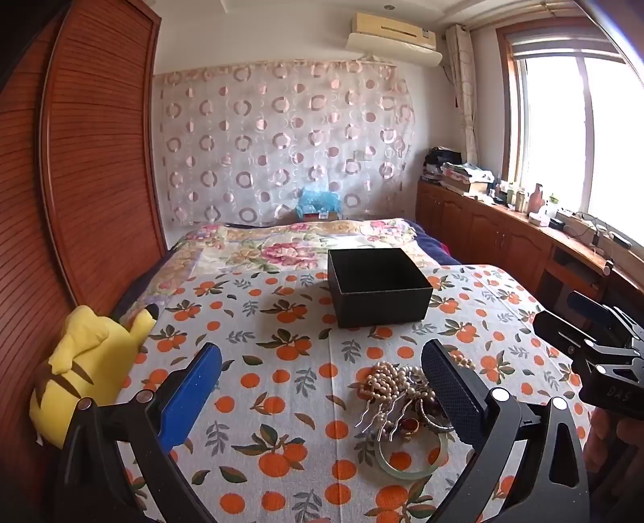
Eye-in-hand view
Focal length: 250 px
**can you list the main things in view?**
there's a black box, a pile of beaded jewelry, a yellow plush toy, patterned bedding, a wooden wardrobe, a window and an air conditioner.

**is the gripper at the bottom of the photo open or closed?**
it's open

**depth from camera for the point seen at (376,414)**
I'd say 0.19 meters.

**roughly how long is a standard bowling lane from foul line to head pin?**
about 18 meters (60 feet)

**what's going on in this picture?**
a gripper is held over a bed with orange-print fabric, where a black box and some beaded jewelry are laid out in a bright bedroom.

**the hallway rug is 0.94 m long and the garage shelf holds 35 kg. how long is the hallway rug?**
0.94 m

